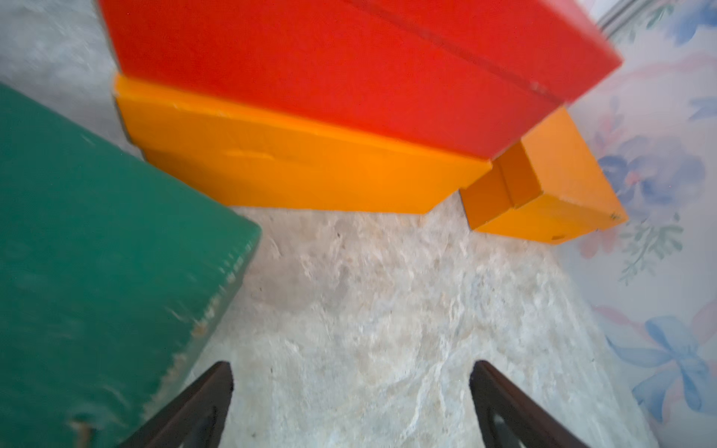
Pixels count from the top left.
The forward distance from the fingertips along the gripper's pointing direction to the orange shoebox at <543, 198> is 25.5 centimetres.
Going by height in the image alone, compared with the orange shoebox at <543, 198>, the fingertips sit lower.
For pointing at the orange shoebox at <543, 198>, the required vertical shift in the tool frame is down.
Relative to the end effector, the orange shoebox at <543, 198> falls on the right.
